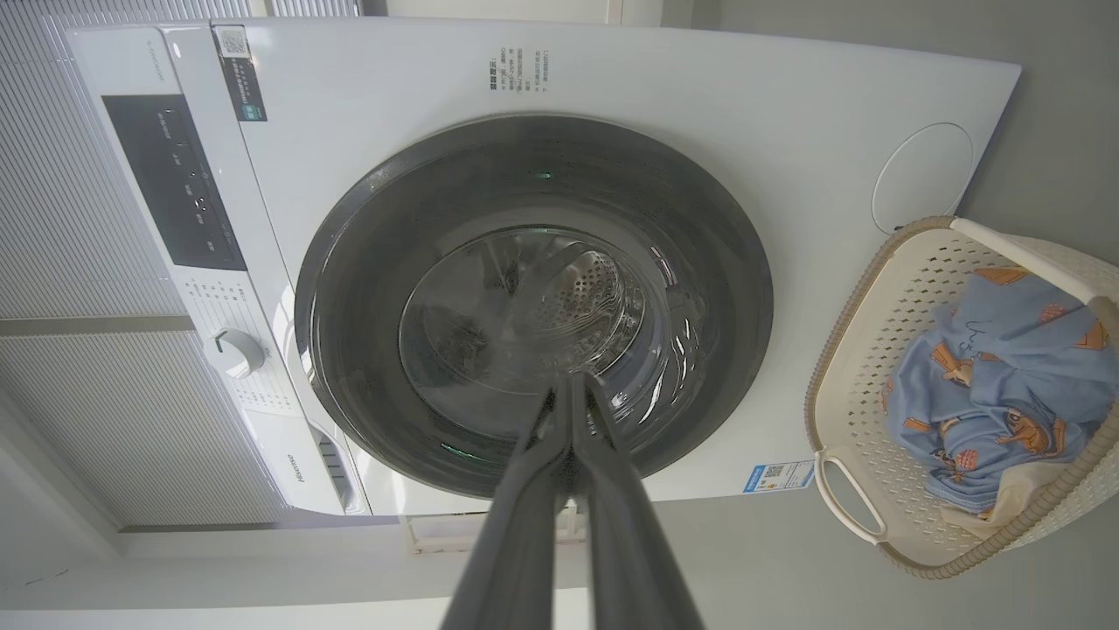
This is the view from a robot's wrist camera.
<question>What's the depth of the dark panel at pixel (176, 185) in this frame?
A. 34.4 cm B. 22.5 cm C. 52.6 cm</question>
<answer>A</answer>
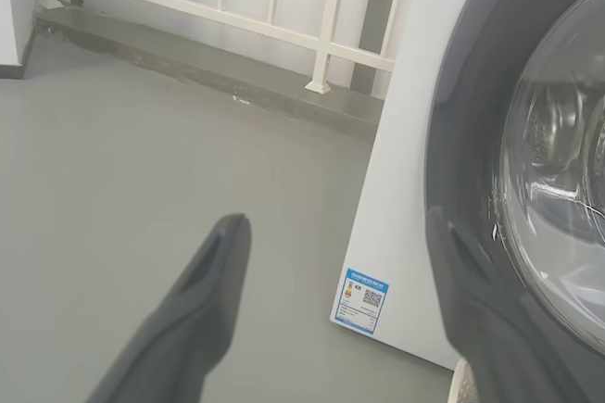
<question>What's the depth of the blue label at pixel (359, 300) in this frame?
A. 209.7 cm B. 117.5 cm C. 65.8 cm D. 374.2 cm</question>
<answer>C</answer>
